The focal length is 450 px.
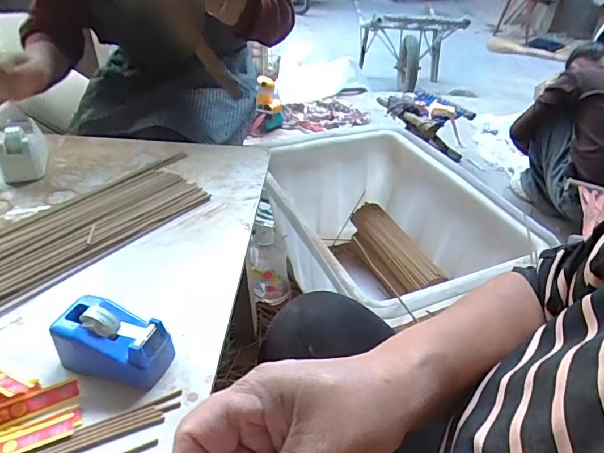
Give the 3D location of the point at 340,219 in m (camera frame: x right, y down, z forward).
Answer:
(0.103, -0.019, 1.200)

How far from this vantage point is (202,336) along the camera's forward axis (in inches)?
18.72

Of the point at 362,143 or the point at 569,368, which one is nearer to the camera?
the point at 569,368

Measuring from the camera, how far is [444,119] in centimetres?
151.1

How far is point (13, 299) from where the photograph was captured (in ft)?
1.675

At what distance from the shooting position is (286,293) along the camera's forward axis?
1081 millimetres

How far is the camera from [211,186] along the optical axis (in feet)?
2.304

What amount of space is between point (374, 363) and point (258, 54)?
1947 mm

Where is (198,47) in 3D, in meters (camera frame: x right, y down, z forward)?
(-0.186, -0.323, 0.836)

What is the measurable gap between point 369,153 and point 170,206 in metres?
0.609

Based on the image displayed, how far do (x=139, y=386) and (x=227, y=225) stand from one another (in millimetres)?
259

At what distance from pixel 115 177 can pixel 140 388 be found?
0.389m

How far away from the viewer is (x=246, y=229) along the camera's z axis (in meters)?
0.623

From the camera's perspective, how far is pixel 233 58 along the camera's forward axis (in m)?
1.122

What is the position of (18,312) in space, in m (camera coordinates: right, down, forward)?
(-0.303, 0.092, 0.498)

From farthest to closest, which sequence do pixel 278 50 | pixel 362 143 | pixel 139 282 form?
pixel 278 50 > pixel 362 143 > pixel 139 282

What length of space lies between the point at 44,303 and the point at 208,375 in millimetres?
215

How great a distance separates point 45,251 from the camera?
1.872 ft

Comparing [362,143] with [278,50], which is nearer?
[362,143]

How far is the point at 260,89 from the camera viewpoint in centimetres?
172.1

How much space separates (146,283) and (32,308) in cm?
11.8

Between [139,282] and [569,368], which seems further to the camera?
[139,282]

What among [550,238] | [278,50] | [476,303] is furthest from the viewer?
[278,50]
